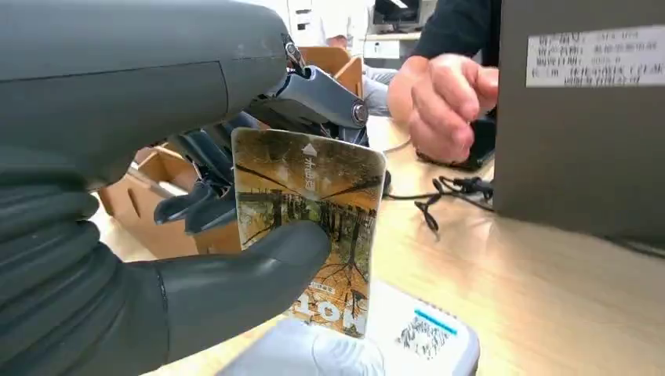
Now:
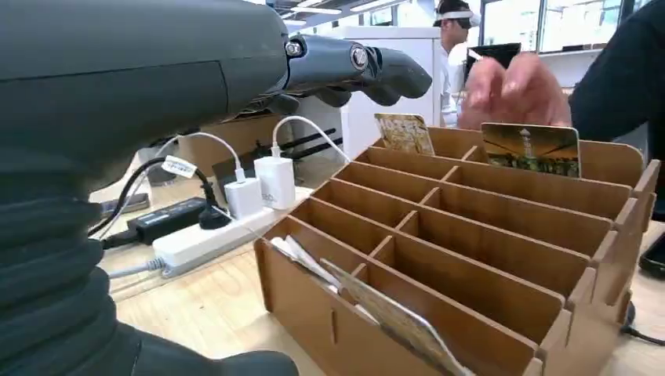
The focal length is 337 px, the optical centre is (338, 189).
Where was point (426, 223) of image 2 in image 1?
hidden
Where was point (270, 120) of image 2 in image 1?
hidden
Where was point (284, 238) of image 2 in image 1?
hidden
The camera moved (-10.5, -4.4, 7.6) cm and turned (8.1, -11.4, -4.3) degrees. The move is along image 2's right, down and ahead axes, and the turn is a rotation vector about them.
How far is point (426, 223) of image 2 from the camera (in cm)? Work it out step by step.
Same point in image 1: hidden, so can't triangulate
Estimated depth ≈ 22.5 cm
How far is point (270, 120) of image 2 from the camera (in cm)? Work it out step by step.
Same point in image 1: hidden, so can't triangulate
Estimated depth ≈ 84.5 cm
